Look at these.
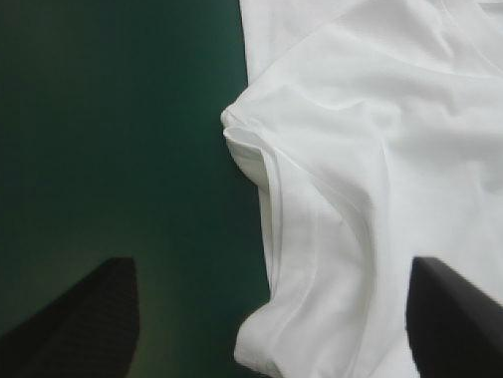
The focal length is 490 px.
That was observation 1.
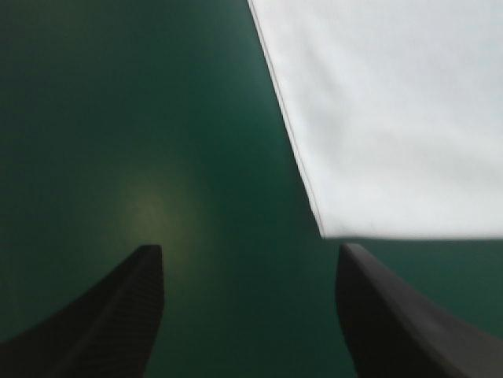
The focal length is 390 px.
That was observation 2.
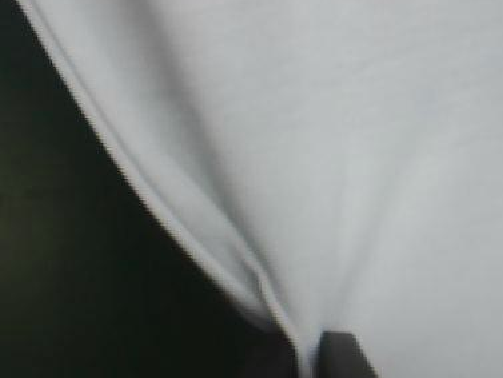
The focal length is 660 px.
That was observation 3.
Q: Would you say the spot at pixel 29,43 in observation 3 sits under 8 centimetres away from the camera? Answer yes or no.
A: No
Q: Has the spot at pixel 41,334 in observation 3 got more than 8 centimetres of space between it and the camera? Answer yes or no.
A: Yes
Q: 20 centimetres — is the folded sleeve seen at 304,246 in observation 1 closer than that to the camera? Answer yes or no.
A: No
